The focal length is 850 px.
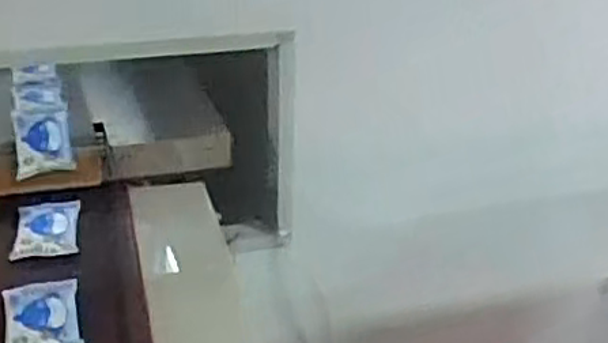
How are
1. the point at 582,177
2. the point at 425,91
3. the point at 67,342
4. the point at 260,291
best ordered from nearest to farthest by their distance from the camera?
1. the point at 67,342
2. the point at 425,91
3. the point at 260,291
4. the point at 582,177

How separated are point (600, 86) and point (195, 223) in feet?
2.383

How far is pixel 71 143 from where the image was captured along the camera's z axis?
50.56 inches

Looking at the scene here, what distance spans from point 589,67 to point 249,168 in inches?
23.40

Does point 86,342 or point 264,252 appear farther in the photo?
point 264,252

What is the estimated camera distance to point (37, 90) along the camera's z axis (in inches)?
55.51

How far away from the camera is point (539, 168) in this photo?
1560 mm

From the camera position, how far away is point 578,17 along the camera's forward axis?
56.43 inches

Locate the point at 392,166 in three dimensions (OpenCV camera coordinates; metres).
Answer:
(0.137, -0.008, 1.395)

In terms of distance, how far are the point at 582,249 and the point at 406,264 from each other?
1.195 ft

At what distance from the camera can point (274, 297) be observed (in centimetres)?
147.1

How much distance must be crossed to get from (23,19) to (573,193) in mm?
1038

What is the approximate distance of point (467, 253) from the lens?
1582mm

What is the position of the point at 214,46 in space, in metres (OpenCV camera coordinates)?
(-0.135, -0.187, 1.268)

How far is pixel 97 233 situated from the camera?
45.24 inches

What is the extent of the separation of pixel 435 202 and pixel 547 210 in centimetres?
24.4

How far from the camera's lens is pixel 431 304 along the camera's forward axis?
1602mm

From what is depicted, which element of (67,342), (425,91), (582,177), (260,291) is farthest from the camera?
(582,177)

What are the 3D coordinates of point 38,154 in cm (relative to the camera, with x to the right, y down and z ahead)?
(-39.8, -2.5, 124.0)

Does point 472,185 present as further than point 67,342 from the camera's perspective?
Yes

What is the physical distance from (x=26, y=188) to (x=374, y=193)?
21.75 inches

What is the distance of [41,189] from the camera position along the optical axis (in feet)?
4.002

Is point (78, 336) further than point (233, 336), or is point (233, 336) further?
point (233, 336)
